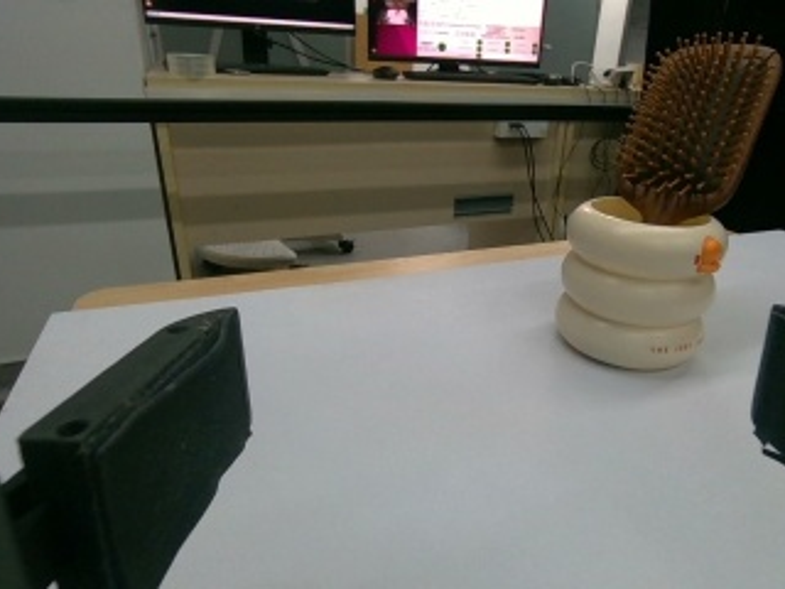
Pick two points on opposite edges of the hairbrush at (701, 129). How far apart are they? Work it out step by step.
True span ≈ 7.9 cm
Edges: (639, 106), (752, 148)
Span in the image = √((752 − 639)² + (148 − 106)²) = 121 px
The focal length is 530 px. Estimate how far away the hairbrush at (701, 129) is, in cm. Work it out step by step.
Distance = focal length × true span / span in the image = 530 × 7.9 / 121 = 34.6 cm
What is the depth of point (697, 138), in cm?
34.9
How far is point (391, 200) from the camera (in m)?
1.580
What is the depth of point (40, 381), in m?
0.314
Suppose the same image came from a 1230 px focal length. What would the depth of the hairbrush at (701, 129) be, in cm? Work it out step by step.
Distance = focal length × true span / span in the image = 1230 × 7.9 / 121 = 80.3 cm
